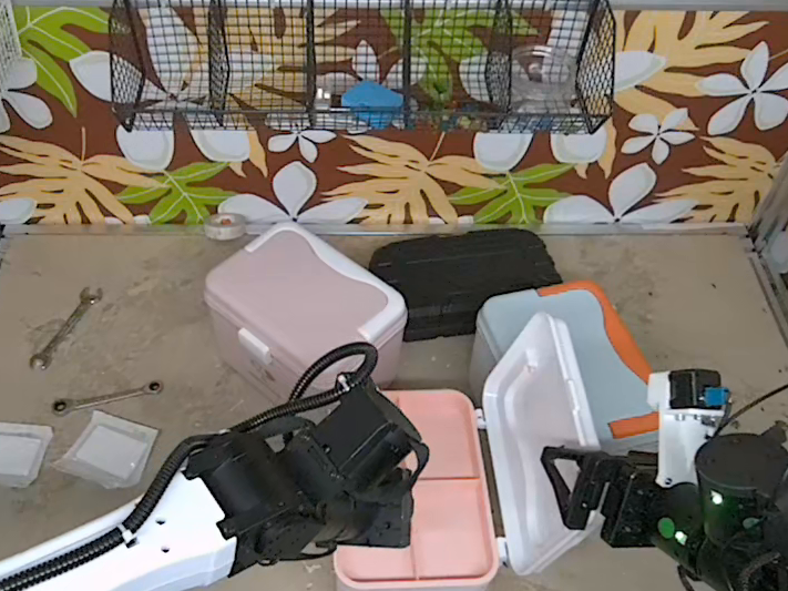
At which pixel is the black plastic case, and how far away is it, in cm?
(440, 297), 98.2 cm
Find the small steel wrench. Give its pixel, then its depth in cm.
(60, 408), 103.7 cm
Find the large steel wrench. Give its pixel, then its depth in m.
(38, 360), 1.083 m
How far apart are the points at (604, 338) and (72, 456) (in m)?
0.647
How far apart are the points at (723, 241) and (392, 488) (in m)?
0.835
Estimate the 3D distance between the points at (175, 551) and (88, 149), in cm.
81.2
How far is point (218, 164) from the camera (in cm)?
119.3
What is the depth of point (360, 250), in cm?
121.4
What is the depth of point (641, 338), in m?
1.112
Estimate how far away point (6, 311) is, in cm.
114.6
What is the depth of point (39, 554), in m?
0.467
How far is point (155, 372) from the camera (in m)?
1.077
